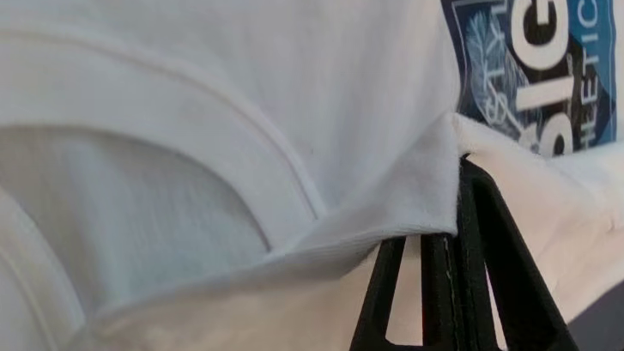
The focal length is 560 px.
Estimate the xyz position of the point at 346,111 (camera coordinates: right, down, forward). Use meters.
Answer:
(0.012, -0.022, 0.195)

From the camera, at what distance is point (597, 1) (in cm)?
28.7

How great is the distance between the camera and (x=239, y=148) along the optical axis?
17.2 centimetres

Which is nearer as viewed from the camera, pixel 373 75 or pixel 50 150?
pixel 50 150

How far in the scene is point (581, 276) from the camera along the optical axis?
28.8cm

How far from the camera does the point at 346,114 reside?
0.640 feet

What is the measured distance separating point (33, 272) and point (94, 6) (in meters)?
0.07

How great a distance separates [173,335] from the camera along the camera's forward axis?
0.16 meters

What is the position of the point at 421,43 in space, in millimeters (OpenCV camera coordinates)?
(42, -51, 212)

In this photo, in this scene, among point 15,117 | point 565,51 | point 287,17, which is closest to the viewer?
point 15,117

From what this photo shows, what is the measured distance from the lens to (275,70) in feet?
0.58

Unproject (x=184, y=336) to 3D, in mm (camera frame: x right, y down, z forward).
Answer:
(-35, 46, 162)

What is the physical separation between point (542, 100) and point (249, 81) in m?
0.16

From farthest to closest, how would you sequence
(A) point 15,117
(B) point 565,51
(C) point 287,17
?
(B) point 565,51 > (C) point 287,17 > (A) point 15,117

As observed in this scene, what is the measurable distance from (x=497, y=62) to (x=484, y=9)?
0.02 m

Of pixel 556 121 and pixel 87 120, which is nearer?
pixel 87 120

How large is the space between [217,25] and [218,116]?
25 millimetres

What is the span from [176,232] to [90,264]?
2.3 cm

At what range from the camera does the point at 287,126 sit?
182 mm

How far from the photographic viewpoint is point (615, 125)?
0.31 meters

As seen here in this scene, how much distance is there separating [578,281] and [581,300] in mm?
18

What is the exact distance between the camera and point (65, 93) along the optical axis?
0.14 metres

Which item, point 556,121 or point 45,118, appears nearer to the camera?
point 45,118
